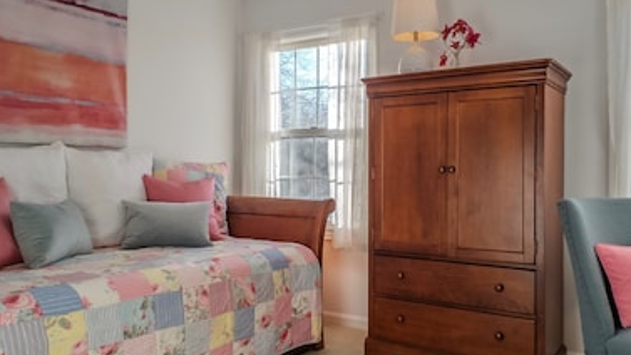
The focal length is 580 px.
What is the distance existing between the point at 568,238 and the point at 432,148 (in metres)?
0.89

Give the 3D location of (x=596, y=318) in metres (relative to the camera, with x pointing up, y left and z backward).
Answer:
(-0.52, -1.04, -2.13)

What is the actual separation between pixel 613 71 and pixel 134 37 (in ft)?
8.94

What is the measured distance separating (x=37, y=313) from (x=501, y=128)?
2.07 meters

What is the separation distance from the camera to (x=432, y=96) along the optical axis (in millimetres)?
2917

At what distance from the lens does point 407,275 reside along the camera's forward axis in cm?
300

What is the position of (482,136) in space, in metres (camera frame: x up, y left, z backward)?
(0.20, -0.80, -2.77)

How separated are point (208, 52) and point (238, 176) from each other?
0.92 meters

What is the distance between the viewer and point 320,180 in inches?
157

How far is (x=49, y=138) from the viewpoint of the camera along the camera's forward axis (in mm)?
3125

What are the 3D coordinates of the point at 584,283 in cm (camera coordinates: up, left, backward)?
(-40, -101, -216)

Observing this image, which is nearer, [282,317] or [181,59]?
[282,317]

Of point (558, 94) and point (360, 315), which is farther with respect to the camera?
point (360, 315)

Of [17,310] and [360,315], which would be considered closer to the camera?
[17,310]

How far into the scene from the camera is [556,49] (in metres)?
3.11

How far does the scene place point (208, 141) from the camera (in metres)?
4.11

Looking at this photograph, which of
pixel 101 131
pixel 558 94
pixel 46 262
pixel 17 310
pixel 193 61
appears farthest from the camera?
pixel 193 61

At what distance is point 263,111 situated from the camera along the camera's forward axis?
4215 mm

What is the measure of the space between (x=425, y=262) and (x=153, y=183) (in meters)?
1.56

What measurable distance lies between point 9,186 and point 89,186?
1.30ft

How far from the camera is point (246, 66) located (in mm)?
4278

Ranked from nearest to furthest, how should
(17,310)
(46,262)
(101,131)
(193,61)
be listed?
(17,310), (46,262), (101,131), (193,61)

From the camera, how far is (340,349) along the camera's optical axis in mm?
3350
